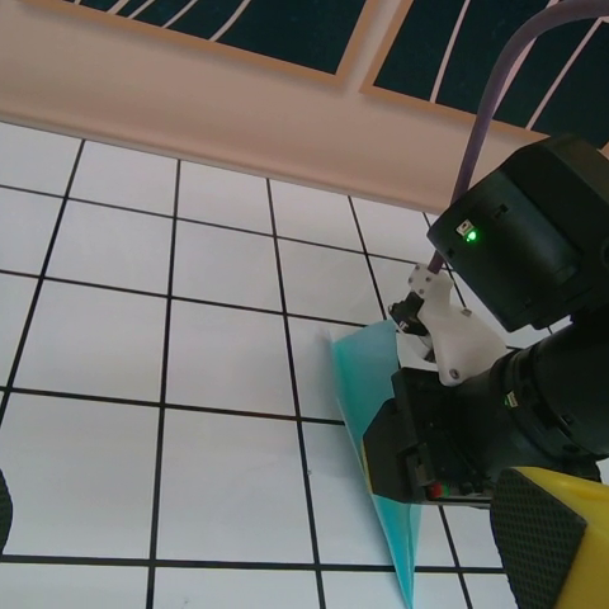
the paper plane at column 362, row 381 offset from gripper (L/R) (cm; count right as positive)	+9
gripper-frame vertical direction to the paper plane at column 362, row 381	down
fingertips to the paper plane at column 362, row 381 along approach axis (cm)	24
